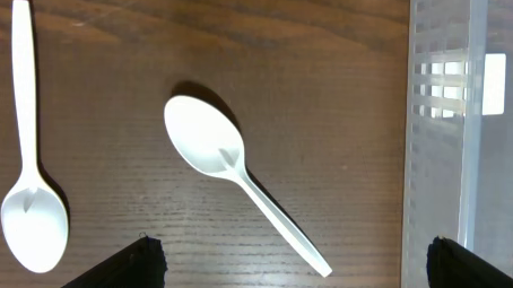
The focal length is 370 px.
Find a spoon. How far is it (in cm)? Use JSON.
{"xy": [205, 137], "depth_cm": 23.6}
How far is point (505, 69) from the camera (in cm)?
27.6
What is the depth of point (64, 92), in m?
0.226
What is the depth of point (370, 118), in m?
0.264
